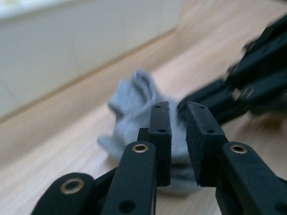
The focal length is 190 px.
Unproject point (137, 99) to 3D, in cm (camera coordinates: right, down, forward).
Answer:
(-0.3, -0.5, 12.3)

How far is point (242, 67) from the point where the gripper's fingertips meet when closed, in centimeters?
5.6

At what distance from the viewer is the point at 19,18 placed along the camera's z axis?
0.415ft

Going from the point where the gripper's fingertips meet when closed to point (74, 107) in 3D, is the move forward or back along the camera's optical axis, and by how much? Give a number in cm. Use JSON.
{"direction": "forward", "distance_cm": 6.2}

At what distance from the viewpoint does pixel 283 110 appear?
0.10 meters

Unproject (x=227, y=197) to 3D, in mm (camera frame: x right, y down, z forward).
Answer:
(29, 31, 64)

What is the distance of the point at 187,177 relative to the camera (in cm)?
10.6

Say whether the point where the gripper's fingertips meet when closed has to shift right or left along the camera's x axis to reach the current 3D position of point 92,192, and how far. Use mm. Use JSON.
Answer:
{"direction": "left", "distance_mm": 34}

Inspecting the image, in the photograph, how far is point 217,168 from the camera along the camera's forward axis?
0.236 feet

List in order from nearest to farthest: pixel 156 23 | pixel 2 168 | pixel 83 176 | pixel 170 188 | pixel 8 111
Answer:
pixel 83 176, pixel 170 188, pixel 2 168, pixel 8 111, pixel 156 23

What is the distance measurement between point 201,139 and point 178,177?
42 mm

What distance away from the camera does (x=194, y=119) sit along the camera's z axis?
0.08m

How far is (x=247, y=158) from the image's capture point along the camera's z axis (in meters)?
0.06

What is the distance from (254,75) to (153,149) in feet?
0.30

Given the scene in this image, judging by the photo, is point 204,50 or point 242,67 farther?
point 204,50

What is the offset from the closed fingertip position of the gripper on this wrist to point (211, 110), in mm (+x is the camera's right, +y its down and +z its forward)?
(23, -5, 8)

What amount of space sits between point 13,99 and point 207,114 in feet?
0.48

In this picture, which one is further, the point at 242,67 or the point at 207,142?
the point at 242,67

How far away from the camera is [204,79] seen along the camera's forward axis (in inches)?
7.93

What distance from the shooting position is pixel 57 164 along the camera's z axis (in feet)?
0.46

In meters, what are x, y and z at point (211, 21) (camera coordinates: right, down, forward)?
(0.106, -0.133, 0.293)

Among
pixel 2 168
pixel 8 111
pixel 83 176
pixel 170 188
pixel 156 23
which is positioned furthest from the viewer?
pixel 156 23

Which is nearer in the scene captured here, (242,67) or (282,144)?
(242,67)

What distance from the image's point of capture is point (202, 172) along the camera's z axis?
0.246ft

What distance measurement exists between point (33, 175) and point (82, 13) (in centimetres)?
12.3

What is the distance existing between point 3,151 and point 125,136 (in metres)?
0.10

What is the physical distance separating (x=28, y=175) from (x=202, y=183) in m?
0.12
